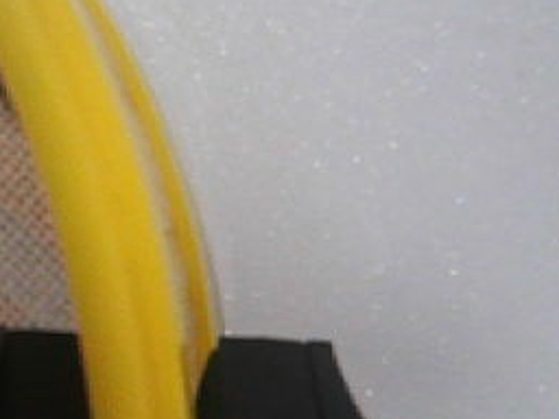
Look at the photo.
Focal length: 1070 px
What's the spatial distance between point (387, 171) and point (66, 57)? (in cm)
roughly 7.4 centimeters
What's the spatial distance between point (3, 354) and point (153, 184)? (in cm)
roughly 2.5 centimeters
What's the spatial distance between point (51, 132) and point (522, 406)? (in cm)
roughly 9.1 centimeters
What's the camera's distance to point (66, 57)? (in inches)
Roughly 3.5 inches.
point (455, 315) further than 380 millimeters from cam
no
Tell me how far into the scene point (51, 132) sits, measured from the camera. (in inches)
3.5 inches, roughly.
